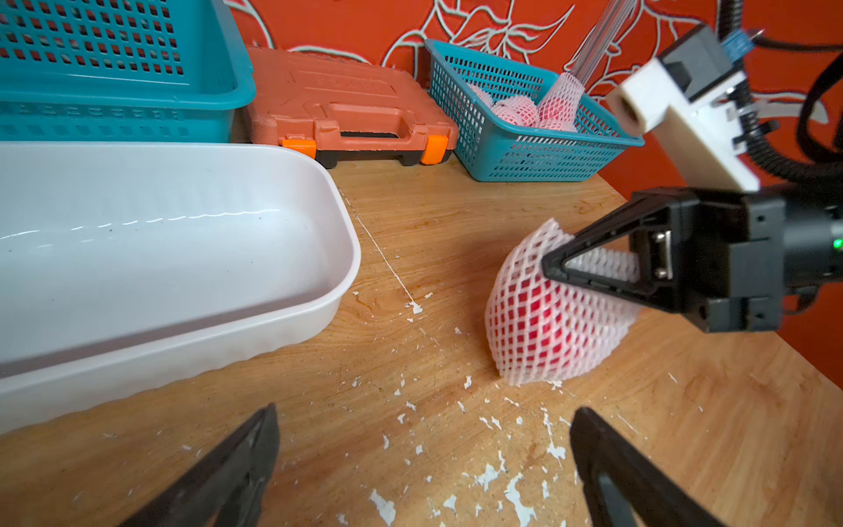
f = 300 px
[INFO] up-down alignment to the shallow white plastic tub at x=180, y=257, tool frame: 21 millimeters down
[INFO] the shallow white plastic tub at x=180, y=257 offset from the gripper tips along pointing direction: 149 millimeters
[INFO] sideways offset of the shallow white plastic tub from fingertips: 198 millimeters left
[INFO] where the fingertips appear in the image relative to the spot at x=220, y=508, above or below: above
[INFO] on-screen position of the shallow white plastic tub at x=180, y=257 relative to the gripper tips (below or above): above
